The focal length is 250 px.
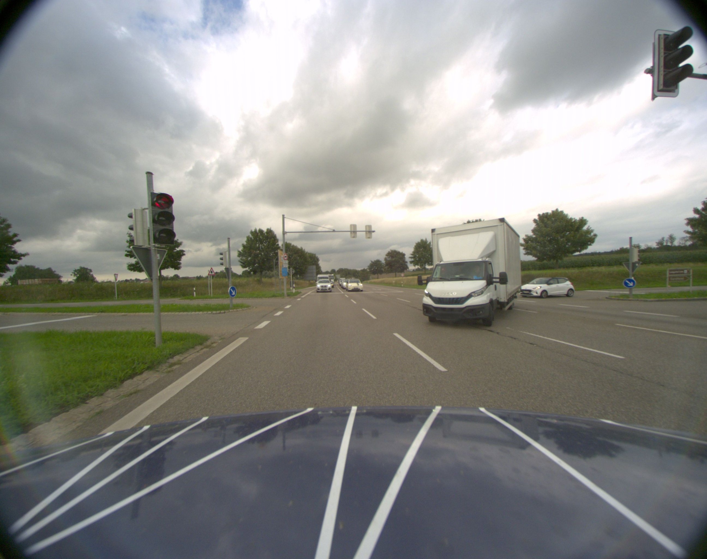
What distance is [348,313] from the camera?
12.0 meters

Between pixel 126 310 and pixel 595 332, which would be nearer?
pixel 595 332

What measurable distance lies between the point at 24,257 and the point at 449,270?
42.5 meters

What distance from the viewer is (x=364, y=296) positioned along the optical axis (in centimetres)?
2288

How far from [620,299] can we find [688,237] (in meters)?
33.0

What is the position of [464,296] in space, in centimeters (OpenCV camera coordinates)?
(340, 42, 770)

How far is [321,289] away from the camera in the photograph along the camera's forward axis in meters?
30.4

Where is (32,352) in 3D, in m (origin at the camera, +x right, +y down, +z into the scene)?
(-6.97, 1.52, 5.36)

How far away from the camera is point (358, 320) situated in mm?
9998

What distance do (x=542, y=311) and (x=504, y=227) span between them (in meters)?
5.59

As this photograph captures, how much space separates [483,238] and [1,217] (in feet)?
153

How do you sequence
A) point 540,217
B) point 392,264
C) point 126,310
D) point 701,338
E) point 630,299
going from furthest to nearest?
point 392,264 > point 540,217 > point 630,299 > point 126,310 > point 701,338

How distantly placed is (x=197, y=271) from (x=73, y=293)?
16150 millimetres

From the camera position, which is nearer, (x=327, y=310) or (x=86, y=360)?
(x=86, y=360)

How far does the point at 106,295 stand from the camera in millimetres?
27505

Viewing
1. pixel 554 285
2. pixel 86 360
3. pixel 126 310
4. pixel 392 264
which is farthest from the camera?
pixel 392 264

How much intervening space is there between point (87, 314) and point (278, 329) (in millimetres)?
11466

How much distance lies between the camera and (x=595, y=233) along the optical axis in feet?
113

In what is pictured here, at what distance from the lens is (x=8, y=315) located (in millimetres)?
12742

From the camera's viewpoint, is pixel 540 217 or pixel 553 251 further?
pixel 540 217

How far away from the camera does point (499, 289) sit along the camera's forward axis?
9043 millimetres

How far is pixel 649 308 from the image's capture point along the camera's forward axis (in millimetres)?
12108

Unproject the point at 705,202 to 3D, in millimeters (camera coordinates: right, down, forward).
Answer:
(44464, -10021, 31476)
